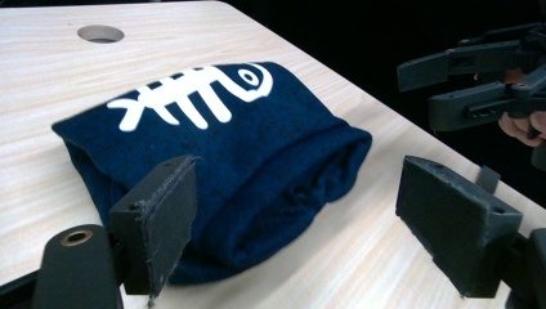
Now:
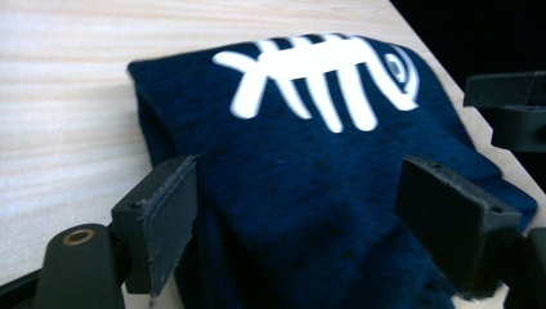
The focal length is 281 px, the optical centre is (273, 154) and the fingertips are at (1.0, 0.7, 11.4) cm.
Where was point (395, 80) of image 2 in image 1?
[250, 85]
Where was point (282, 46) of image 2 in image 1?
[153, 86]
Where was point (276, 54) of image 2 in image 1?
[150, 92]
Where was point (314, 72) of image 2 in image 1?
[180, 96]
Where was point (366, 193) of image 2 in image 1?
[232, 158]
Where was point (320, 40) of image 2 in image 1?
[181, 75]
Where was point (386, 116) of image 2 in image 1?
[237, 108]
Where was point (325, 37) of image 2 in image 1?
[183, 73]
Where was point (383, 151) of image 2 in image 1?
[238, 130]
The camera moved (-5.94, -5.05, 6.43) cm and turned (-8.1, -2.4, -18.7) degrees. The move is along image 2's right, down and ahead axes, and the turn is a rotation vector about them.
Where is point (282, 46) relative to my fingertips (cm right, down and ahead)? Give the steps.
Same point in image 1: (153, 86)
Lens distortion: small
With the camera's turn undone = (153, 86) rotated by (8.1, 2.4, 18.7) degrees = (196, 9)
Parallax in x = 196 - 282 = -86 px
Pixels from centre = 196 - 273 = -77 px
Depth = (focal length · move right - pixels from centre · move ahead) / parallax = (281 · (-5.94) - (-77) · 6.43) / (-86) = (-1669.14 - (-495.11)) / (-86) = -1174.03 / (-86) = 13.7 cm
Right of the camera = (x - centre x) · depth / focal length = (282 - 273) · 13.7 / 281 = 0.4 cm
Down from the camera = (y - centre y) · depth / focal length = (46 - 154) · 13.7 / 281 = -5.3 cm
Offset = (right, down, depth) - fingertips = (0.4, -5.3, 13.7) - (1.0, 0.7, 11.4) = (-0.6, -6.0, 2.3) cm
Would the fingertips close on that exact spot? no
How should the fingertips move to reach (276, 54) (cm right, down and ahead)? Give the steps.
Same point in image 1: (150, 92)
Lens distortion: small
With the camera's turn undone = (150, 92) rotated by (8.1, 2.4, 18.7) degrees = (191, 14)
Parallax in x = 191 - 276 = -85 px
Pixels from centre = 191 - 273 = -82 px
Depth = (focal length · move right - pixels from centre · move ahead) / parallax = (281 · (-5.94) - (-82) · 6.43) / (-85) = (-1669.14 - (-527.26)) / (-85) = -1141.88 / (-85) = 13.4 cm
Right of the camera = (x - centre x) · depth / focal length = (276 - 273) · 13.4 / 281 = 0.1 cm
Down from the camera = (y - centre y) · depth / focal length = (54 - 154) · 13.4 / 281 = -4.8 cm
Offset = (right, down, depth) - fingertips = (0.1, -4.8, 13.4) - (1.0, 0.7, 11.4) = (-0.9, -5.5, 2.0) cm
Would the fingertips close on that exact spot? no
